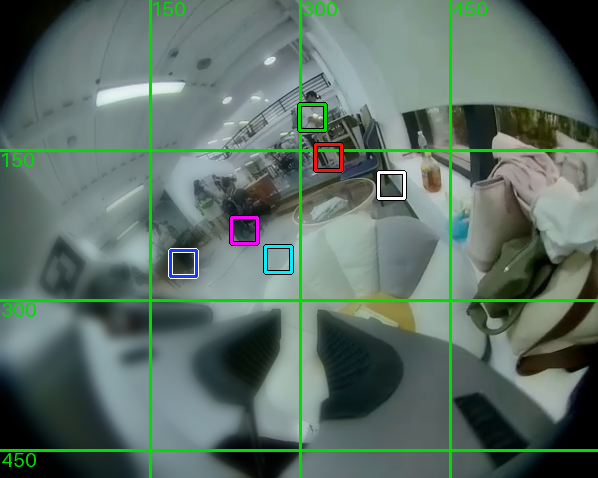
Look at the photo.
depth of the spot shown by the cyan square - 1.50 m.
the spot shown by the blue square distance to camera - 2.49 m.
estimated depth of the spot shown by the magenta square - 2.30 m.
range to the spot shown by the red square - 2.49 m.
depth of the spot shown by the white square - 1.47 m.
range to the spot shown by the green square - 2.25 m.
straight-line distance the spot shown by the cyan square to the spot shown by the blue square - 2.39 m.
